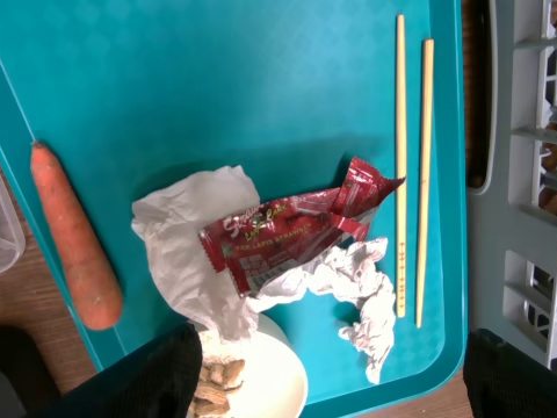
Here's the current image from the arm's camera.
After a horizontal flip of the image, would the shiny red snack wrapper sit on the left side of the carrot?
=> yes
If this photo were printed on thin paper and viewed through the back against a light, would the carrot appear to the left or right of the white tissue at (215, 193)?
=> right
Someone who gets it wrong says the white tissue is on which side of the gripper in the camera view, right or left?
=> right
